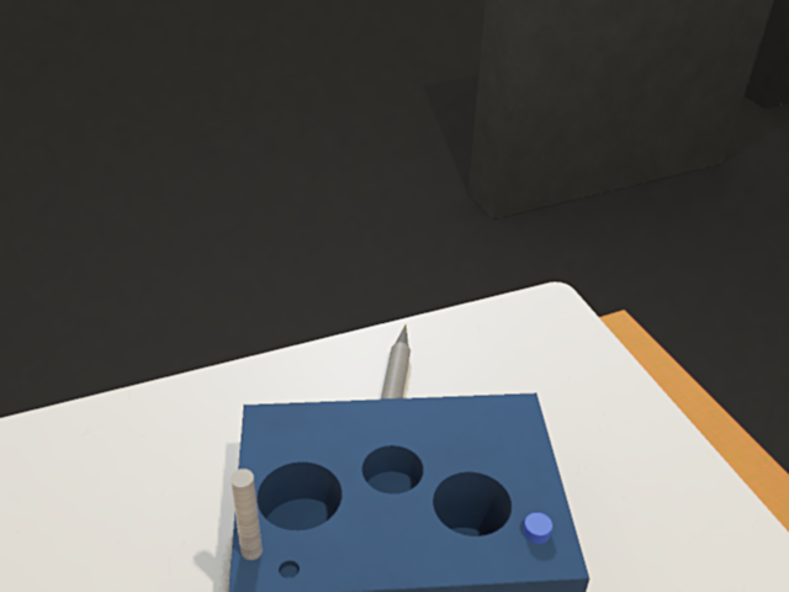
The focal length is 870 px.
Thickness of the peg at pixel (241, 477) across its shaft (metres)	0.012 m
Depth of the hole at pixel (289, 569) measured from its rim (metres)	0.005 m
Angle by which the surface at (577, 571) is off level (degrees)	1 degree
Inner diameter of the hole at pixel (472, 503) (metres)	0.050 m
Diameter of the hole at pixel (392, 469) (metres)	0.040 m
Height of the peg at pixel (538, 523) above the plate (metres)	0.009 m
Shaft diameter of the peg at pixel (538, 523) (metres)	0.016 m
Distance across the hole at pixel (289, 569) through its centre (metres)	0.012 m
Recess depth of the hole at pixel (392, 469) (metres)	0.027 m
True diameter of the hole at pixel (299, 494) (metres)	0.054 m
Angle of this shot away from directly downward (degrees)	51 degrees
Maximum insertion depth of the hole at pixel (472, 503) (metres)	0.060 m
